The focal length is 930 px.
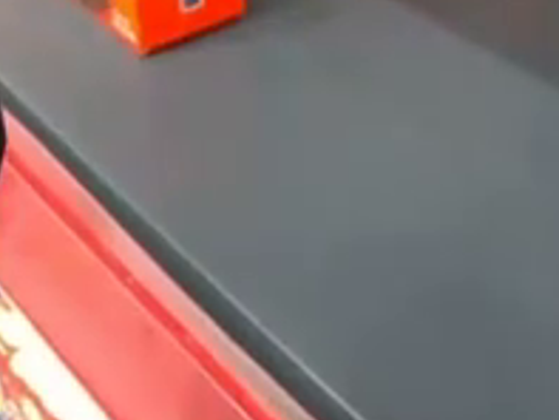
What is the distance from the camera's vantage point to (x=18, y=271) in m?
0.305

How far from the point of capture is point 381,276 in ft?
0.799

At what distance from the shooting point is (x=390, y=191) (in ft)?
0.871

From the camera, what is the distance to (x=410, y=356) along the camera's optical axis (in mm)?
227

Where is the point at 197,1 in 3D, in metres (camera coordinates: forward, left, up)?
(0.308, 0.027, 0.070)

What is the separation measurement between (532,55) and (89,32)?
15.1 centimetres

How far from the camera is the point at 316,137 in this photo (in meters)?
0.282

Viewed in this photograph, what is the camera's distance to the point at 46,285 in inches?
11.45

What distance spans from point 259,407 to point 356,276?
4.2cm

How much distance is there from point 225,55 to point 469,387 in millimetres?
144

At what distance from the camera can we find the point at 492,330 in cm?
23.2

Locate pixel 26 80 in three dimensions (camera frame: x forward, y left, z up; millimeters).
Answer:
(298, 81, 42)

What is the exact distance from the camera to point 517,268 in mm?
246

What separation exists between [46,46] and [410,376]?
0.551 ft
